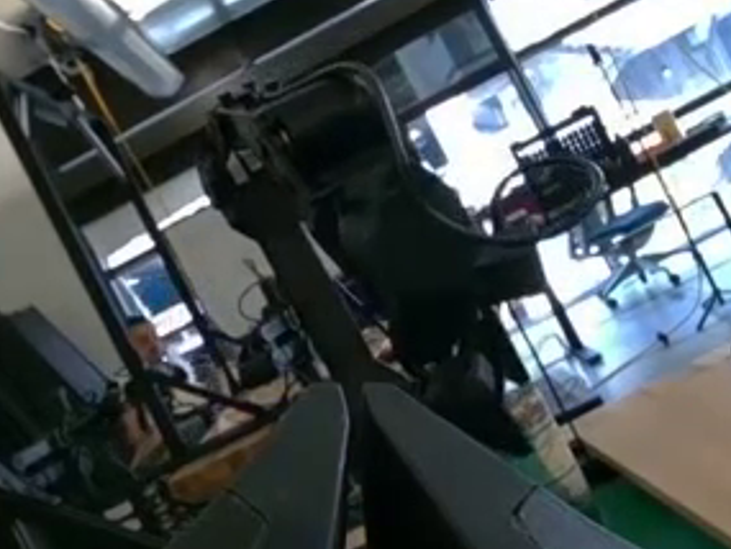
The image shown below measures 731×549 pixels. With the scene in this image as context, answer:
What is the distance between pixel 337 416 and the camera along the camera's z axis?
9.3 cm

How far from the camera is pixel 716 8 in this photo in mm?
4290

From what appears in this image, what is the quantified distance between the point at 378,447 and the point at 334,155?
1.386 feet

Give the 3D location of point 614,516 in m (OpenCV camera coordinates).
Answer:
(0.220, 0.217, 0.759)

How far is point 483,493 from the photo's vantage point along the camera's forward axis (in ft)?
0.244

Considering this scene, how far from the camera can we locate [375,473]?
9.3 centimetres

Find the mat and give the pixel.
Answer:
(655, 529)

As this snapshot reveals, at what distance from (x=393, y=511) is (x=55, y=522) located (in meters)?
0.760

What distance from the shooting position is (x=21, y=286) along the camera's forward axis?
151.72 inches

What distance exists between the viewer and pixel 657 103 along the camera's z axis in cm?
430.8

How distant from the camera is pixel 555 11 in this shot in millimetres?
4372

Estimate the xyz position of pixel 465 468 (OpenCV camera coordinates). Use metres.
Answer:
(0.009, 0.018, 0.080)

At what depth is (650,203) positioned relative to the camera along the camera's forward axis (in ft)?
13.807
